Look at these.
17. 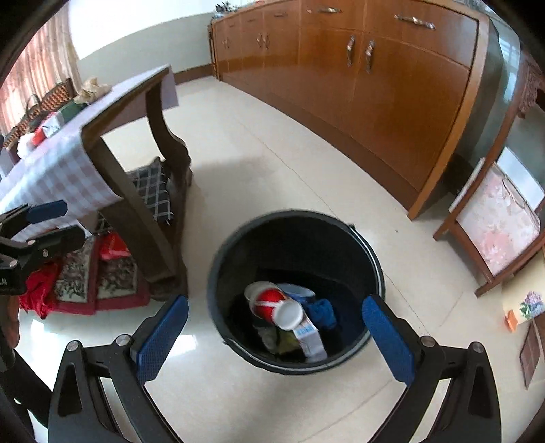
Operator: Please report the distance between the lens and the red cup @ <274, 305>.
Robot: 31.8cm
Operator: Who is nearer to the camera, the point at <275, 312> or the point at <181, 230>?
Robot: the point at <275, 312>
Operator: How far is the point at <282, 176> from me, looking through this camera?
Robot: 74.3cm
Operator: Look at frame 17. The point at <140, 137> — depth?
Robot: 102.2cm
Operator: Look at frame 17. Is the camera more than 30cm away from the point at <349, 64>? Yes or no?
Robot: yes
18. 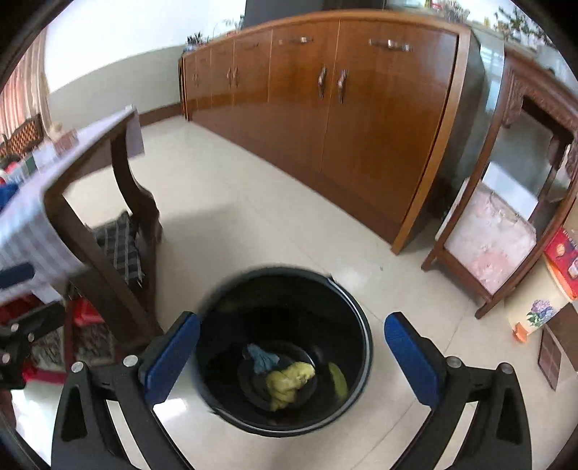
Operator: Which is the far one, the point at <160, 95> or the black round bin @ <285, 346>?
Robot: the point at <160, 95>
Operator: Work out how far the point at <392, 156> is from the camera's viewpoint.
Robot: 56.3cm
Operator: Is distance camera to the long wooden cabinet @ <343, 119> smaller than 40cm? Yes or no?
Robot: no
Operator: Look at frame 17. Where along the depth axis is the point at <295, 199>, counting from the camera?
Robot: 67.7cm
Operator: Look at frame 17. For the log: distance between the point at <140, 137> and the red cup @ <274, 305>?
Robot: 133.2cm
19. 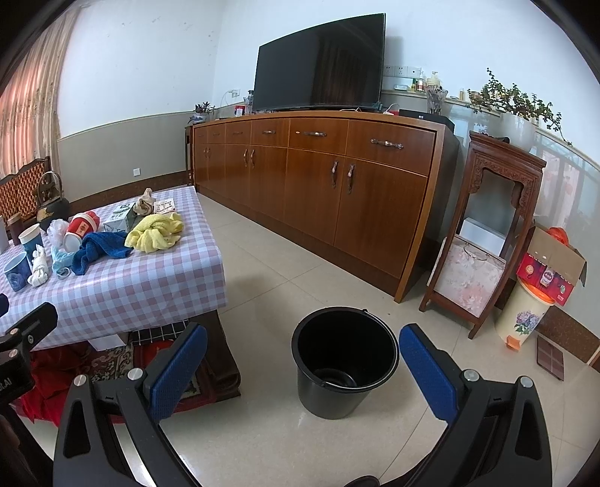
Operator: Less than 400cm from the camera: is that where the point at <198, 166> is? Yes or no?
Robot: yes
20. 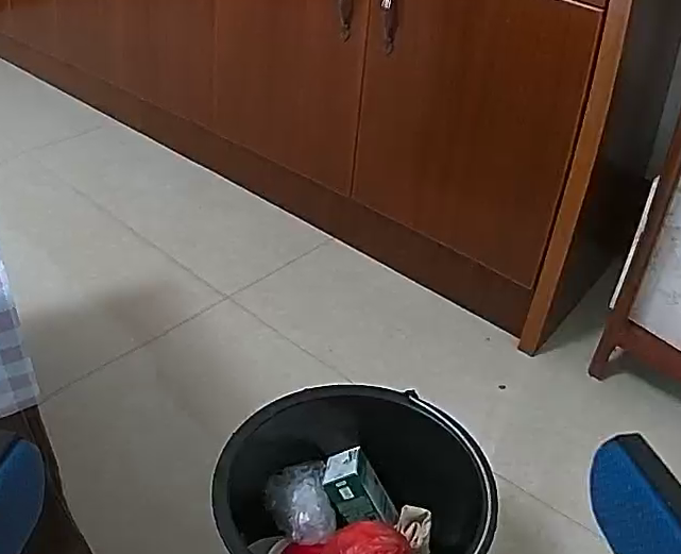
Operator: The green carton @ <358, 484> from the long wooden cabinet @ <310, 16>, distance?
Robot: 78.9cm
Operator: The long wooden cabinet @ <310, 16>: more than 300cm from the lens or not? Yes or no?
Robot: no
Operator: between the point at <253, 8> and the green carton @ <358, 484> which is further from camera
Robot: the point at <253, 8>
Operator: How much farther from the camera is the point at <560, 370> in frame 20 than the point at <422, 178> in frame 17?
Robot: 48.0cm
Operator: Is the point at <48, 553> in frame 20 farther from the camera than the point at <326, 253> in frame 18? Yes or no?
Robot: no
